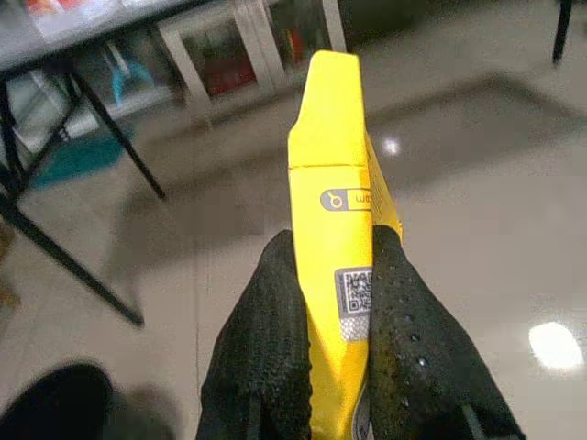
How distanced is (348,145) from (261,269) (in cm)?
3.8

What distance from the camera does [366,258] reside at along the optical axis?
80mm

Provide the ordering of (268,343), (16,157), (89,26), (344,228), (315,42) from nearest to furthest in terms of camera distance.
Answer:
1. (268,343)
2. (344,228)
3. (89,26)
4. (16,157)
5. (315,42)

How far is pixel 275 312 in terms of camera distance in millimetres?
67

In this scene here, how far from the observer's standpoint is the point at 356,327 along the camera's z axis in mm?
74

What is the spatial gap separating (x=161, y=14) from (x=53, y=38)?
0.659ft

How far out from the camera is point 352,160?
92 millimetres

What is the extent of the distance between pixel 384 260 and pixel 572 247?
0.996 meters

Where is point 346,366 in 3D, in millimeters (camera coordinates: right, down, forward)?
(10, 28, 72)

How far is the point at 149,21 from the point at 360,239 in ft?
2.034

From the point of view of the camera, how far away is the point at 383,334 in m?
0.066

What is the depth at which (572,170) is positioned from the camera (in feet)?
3.215

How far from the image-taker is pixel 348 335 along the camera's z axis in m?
0.073

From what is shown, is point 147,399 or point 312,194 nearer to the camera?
point 312,194

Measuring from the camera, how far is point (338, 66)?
10.2cm

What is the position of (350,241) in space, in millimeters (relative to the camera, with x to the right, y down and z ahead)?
(12, 5, 81)

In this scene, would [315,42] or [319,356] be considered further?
[315,42]

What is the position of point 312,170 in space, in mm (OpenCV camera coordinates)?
(4, -12, 91)

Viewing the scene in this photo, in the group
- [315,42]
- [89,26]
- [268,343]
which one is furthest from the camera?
[315,42]

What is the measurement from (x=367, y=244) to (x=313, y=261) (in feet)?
0.041

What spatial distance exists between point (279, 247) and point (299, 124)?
32 mm

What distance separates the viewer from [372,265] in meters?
0.080
